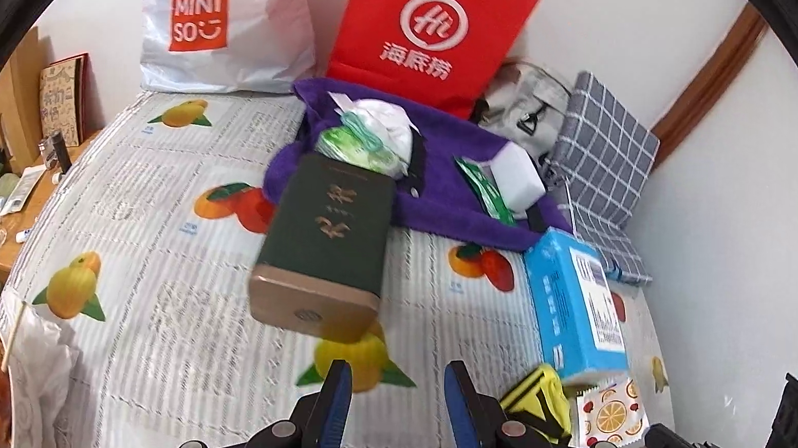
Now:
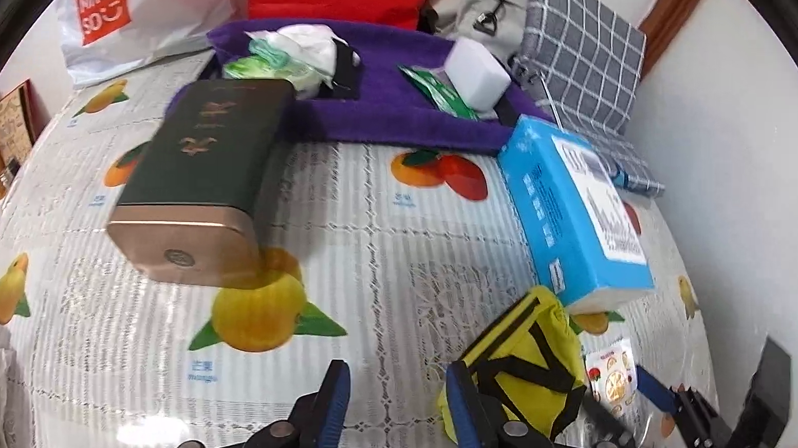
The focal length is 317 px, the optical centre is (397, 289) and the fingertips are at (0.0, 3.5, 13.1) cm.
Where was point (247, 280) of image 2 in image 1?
[344, 337]
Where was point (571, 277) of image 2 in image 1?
[568, 359]
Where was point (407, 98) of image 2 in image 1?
[461, 193]
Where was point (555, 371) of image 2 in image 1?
[550, 423]
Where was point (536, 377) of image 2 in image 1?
[538, 425]
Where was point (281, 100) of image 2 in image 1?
[390, 198]
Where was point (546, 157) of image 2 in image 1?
[563, 266]
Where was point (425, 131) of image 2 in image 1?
[477, 232]
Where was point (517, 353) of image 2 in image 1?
[527, 408]
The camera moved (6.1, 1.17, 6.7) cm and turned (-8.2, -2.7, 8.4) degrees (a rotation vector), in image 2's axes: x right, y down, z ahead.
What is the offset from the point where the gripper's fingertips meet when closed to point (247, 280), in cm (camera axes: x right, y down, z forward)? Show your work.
In image 1: (344, 337)
Lens distortion: too large to triangulate
Estimated depth ≈ 15.8 cm
Right of the camera ≈ -8.1 cm
Down from the camera ≈ -0.5 cm
Offset = (right, down, depth) - fingertips = (-8.1, -0.5, 15.8) - (0.0, 3.5, 13.1) = (-8.1, -4.0, 2.7) cm
Between the fingers? no
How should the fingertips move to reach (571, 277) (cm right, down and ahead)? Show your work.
In image 1: (568, 359)
Lens distortion: too large to triangulate
Estimated depth ≈ 18.7 cm
Right of the camera ≈ 11.5 cm
Down from the camera ≈ -0.8 cm
Offset = (right, down, depth) - fingertips = (11.5, -0.8, 18.7) - (0.0, 3.5, 13.1) = (11.5, -4.3, 5.6) cm
Between the fingers? no
